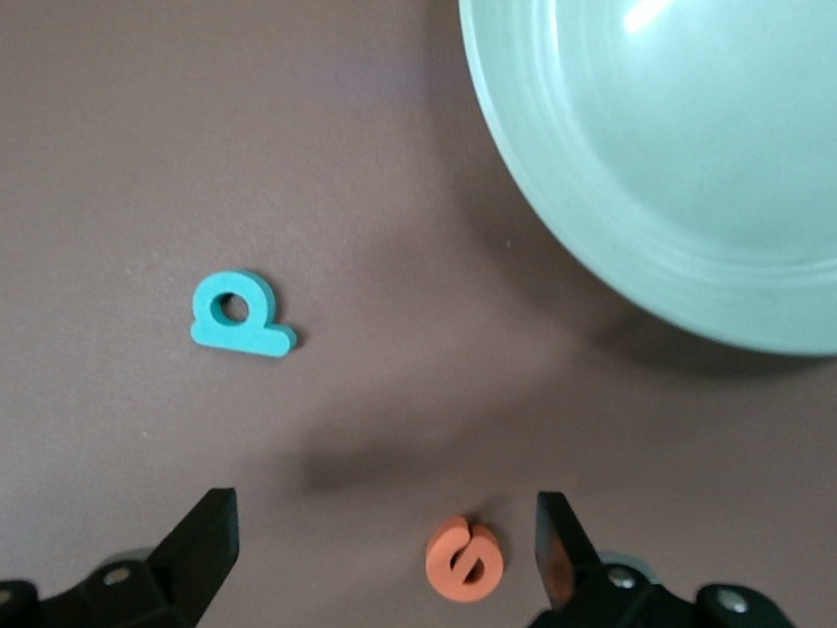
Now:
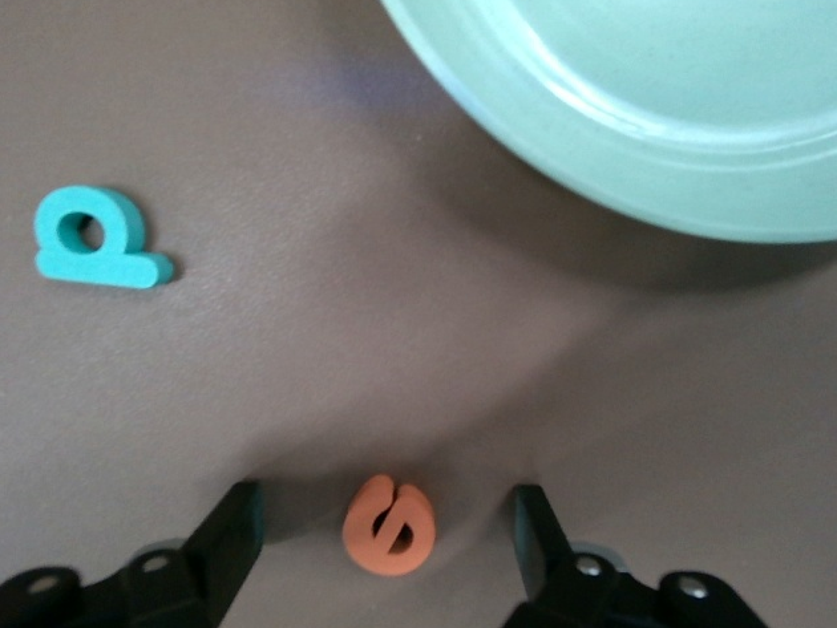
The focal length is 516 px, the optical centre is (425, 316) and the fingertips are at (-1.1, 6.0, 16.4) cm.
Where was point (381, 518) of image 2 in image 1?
[458, 554]
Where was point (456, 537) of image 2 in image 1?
[519, 570]
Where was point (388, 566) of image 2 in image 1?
[463, 594]
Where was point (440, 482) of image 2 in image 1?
[506, 524]
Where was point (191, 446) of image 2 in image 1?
[302, 486]
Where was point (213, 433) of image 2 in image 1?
[319, 476]
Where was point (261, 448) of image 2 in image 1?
[356, 491]
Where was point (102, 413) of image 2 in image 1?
[234, 456]
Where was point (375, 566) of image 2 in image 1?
[452, 594]
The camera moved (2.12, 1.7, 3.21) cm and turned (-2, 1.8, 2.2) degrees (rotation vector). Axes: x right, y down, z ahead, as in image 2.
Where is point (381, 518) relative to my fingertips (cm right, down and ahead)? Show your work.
Same point in image 1: (458, 554)
Lens distortion: small
With the camera's turn undone = (458, 554) rotated by (2, -1.8, -2.2) degrees = (450, 531)
Parallax in x = 450 − 381 = 69 px
Pixels from centre = 450 − 425 = 25 px
Depth = (focal length × move right − pixels from centre × move ahead) / parallax = (516 × 2.12 − 25 × 3.21) / 69 = (1093.92 − 80.25) / 69 = 1013.67 / 69 = 14.7 cm
Right of the camera = (x − centre x) × depth / focal length = (381 − 425) × 14.7 / 516 = -1.3 cm
Down from the camera = (y − centre y) × depth / focal length = (518 − 316) × 14.7 / 516 = 5.8 cm
Offset = (right, down, depth) − fingertips = (-1.3, 5.8, 14.7) − (-1.1, 6.0, 16.4) = (-0.2, -0.2, -1.7) cm
If I closed now, would that point be between the fingertips? yes
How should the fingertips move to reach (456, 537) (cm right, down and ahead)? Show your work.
Same point in image 1: (519, 570)
Lens distortion: small
With the camera's turn undone = (519, 570) rotated by (2, -1.8, -2.2) degrees = (510, 543)
Parallax in x = 510 − 456 = 54 px
Pixels from centre = 510 − 425 = 85 px
Depth = (focal length × move right − pixels from centre × move ahead) / parallax = (516 × 2.12 − 85 × 3.21) / 54 = (1093.92 − 272.85) / 54 = 821.07 / 54 = 15.2 cm
Right of the camera = (x − centre x) × depth / focal length = (456 − 425) × 15.2 / 516 = 0.9 cm
Down from the camera = (y − centre y) × depth / focal length = (537 − 316) × 15.2 / 516 = 6.5 cm
Offset = (right, down, depth) − fingertips = (0.9, 6.5, 15.2) − (-1.1, 6.0, 16.4) = (2.0, 0.5, -1.2) cm
If I closed now, would that point be between the fingertips? yes
